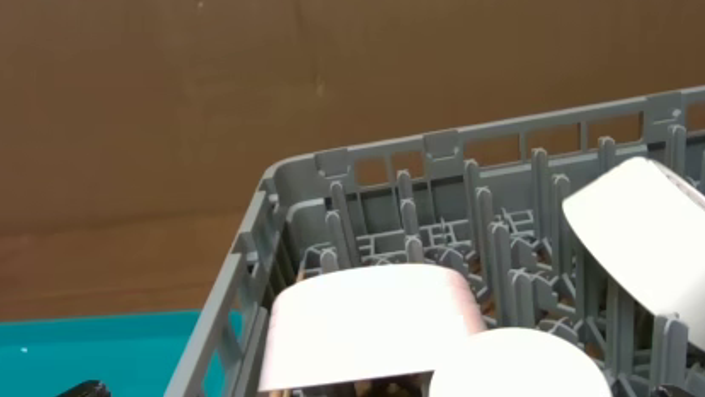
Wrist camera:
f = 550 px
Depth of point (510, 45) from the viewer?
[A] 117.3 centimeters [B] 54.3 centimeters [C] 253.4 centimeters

[B] 54.3 centimeters

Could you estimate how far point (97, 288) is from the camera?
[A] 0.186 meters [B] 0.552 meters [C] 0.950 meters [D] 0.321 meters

[B] 0.552 meters

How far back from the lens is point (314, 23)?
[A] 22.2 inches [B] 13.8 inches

[A] 22.2 inches

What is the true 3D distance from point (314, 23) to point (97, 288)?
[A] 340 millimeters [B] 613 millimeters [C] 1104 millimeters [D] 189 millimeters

[A] 340 millimeters

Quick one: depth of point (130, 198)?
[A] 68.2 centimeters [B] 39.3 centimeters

[A] 68.2 centimeters

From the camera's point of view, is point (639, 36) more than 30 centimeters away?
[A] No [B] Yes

[B] Yes

